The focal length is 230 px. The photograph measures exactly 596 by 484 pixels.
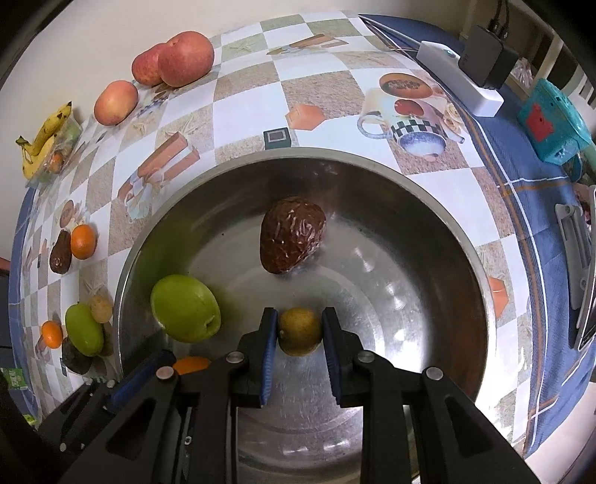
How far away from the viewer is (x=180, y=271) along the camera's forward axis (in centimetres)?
14.4

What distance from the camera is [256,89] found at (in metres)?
0.17

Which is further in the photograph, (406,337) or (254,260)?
(254,260)

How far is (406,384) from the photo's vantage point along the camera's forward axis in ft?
0.22

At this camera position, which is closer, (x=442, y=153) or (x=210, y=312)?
(x=210, y=312)

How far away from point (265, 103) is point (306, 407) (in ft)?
0.76

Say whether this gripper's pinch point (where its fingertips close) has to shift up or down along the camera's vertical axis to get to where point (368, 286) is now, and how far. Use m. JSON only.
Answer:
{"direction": "up", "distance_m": 0.018}

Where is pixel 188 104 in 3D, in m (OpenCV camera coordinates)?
(-0.116, -0.162, 0.184)

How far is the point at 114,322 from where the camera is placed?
11.5 cm

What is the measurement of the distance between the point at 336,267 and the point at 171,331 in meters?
0.11

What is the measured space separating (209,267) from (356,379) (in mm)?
116

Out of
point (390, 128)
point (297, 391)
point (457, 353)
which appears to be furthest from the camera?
point (390, 128)

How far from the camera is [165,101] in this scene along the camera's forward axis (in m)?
0.20

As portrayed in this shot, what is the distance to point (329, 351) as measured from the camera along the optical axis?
0.09 metres

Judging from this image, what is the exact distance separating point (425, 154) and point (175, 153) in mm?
209

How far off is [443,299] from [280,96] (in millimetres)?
199

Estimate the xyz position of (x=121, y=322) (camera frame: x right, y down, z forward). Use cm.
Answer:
(-11.8, 4.5, 11.6)

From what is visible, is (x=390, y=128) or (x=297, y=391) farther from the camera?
(x=390, y=128)

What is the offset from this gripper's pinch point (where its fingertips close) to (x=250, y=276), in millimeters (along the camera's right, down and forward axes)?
(-30, -24, 12)

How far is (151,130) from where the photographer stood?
0.18 meters

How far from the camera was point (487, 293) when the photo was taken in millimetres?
89

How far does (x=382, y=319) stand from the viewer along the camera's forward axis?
0.12 m

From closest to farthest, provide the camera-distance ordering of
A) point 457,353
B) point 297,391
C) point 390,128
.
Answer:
point 457,353 → point 297,391 → point 390,128

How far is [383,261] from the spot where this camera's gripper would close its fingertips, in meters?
0.06

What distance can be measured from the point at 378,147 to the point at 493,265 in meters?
0.12

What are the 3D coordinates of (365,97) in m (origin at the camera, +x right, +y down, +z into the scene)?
(0.058, -0.134, 0.153)

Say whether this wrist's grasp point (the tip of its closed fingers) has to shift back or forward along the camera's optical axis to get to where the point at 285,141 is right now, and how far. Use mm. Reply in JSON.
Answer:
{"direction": "forward", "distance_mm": 28}
